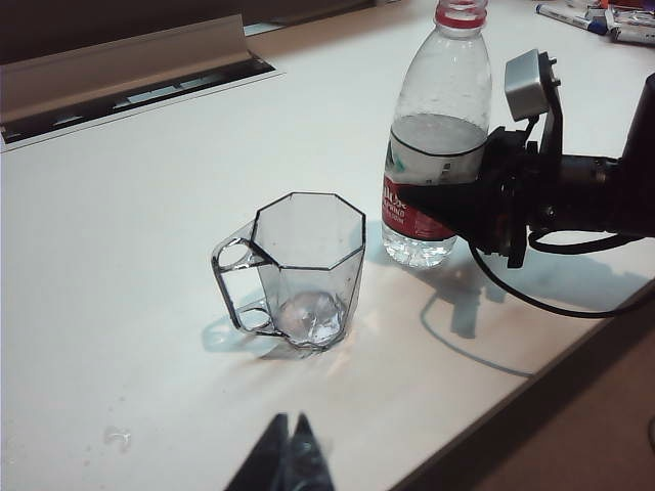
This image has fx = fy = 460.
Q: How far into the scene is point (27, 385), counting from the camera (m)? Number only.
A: 0.341
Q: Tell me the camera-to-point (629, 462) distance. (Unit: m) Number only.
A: 0.926
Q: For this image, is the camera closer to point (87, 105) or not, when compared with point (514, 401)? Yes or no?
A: no
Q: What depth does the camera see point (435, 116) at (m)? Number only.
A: 0.319
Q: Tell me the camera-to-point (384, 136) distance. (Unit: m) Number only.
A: 0.589
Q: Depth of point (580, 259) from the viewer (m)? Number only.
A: 0.438
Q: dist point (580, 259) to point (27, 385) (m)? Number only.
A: 0.474
